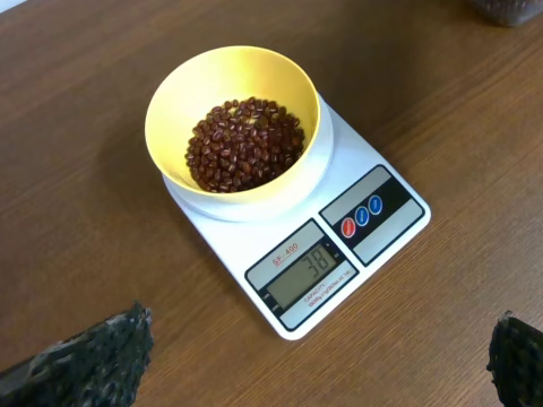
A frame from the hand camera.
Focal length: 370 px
The sideways and vertical offset from the gripper's axis to the pale yellow bowl at pixel column 233, row 72 is 2.9 in to the left and 1.5 in up.
Horizontally, the white scale at pixel column 301, row 256 is offset from the gripper to the left.
Along where the gripper points, the separation between its tips and the pale yellow bowl at pixel column 233, row 72 is 9.1 in.
